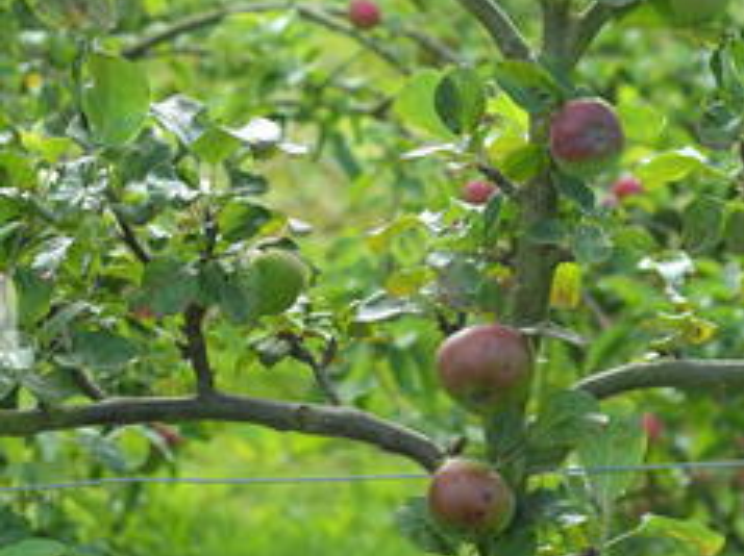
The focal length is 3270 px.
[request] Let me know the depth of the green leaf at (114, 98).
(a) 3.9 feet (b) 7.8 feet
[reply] b
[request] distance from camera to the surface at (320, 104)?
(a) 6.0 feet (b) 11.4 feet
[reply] b
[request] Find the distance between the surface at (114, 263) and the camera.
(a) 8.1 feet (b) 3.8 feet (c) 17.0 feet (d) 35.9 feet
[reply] a
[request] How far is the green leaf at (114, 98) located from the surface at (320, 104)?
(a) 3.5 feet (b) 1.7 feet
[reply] a
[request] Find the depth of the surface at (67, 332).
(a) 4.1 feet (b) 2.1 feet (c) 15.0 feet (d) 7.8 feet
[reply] d
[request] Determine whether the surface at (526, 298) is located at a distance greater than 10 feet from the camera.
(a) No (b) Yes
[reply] a
